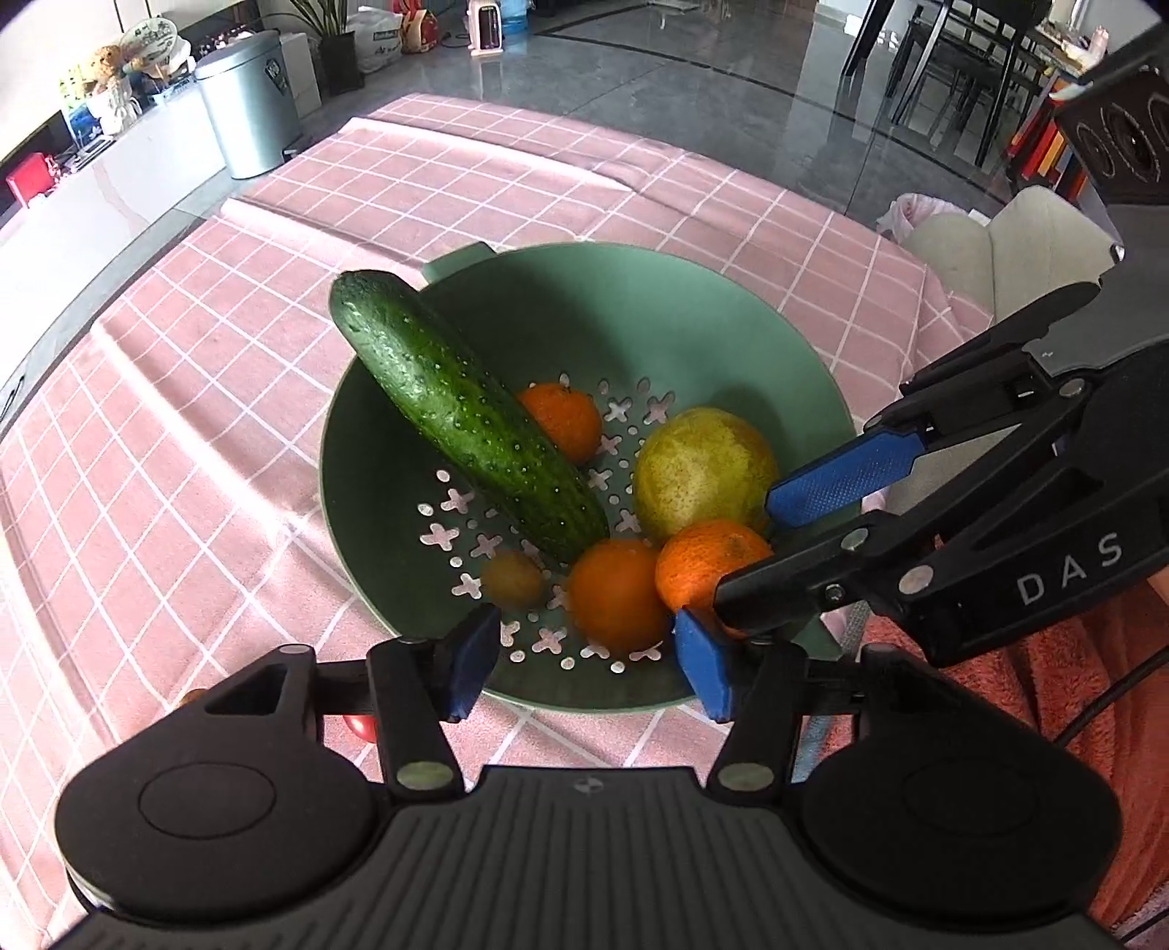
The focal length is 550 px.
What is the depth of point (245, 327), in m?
0.310
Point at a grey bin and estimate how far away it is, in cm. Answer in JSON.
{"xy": [241, 80], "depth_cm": 86.9}
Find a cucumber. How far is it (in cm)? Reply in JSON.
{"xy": [424, 367], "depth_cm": 18.0}
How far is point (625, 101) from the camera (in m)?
1.327
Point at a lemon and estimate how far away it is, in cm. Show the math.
Position in the image: (708, 463)
Endpoints: (633, 479), (776, 463)
Apparent size = √((776 - 633)² + (479 - 463)²) = 144 px
True size ≈ 5.8 cm
Depth = focal length × true size / apparent size = 550 × 5.8 / 144 = 22.2 cm
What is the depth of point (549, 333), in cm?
26.1
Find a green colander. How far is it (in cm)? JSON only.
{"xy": [655, 335], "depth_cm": 25.9}
